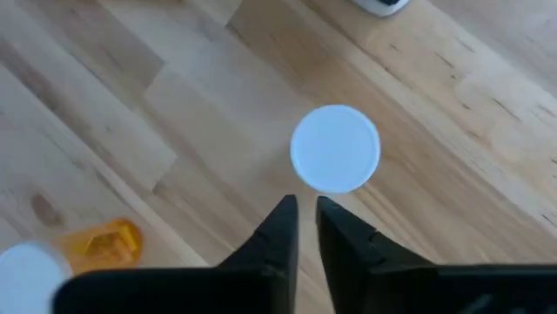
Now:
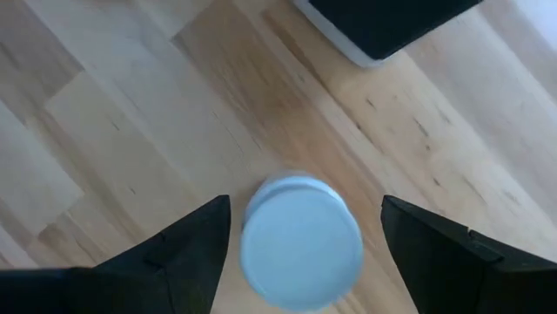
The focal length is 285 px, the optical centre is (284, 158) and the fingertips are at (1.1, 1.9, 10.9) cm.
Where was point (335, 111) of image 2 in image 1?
[364, 59]
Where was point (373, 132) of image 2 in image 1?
[400, 71]
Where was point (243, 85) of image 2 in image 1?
[285, 53]
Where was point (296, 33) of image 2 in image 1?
[321, 2]
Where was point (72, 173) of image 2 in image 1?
[168, 142]
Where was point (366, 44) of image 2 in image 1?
out of view
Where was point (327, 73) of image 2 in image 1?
[353, 29]
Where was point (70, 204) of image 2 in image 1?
[169, 165]
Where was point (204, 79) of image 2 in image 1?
[254, 54]
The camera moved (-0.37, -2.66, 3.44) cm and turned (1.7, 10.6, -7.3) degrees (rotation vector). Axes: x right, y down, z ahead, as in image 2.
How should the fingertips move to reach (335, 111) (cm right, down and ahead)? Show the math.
In image 1: (364, 59)
Lens distortion: small
Without the rotation = (364, 59) rotated by (-1.7, -10.6, 7.3) degrees = (320, 79)
Disparity in y = 79 - 111 = -32 px
Pixels from centre = 79 - 158 = -79 px
Depth = (focal length · move down - pixels from centre · move ahead) / disparity = (285 · (-2.66) - (-79) · 3.44) / (-32) = (-758.1 - (-271.76)) / (-32) = -486.34 / (-32) = 15.2 cm
Right of the camera = (x - centre x) · depth / focal length = (335 - 284) · 15.2 / 285 = 2.7 cm
Down from the camera = (y - centre y) · depth / focal length = (111 - 158) · 15.2 / 285 = -2.5 cm
From the fingertips = (right, down, depth) - fingertips = (2.7, -2.5, 15.2) - (1.1, 1.9, 10.9) = (1.6, -4.4, 4.3) cm
Between the fingers? no
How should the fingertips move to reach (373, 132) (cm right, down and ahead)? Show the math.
In image 1: (400, 71)
Lens distortion: small
Without the rotation = (400, 71) rotated by (-1.7, -10.6, 7.3) degrees = (350, 96)
Disparity in y = 96 - 132 = -36 px
Pixels from centre = 96 - 158 = -62 px
Depth = (focal length · move down - pixels from centre · move ahead) / disparity = (285 · (-2.66) - (-62) · 3.44) / (-36) = (-758.1 - (-213.28)) / (-36) = -544.82 / (-36) = 15.1 cm
Right of the camera = (x - centre x) · depth / focal length = (373 - 284) · 15.1 / 285 = 4.7 cm
Down from the camera = (y - centre y) · depth / focal length = (132 - 158) · 15.1 / 285 = -1.4 cm
From the fingertips = (right, down, depth) - fingertips = (4.7, -1.4, 15.1) - (1.1, 1.9, 10.9) = (3.6, -3.3, 4.2) cm
Between the fingers? no
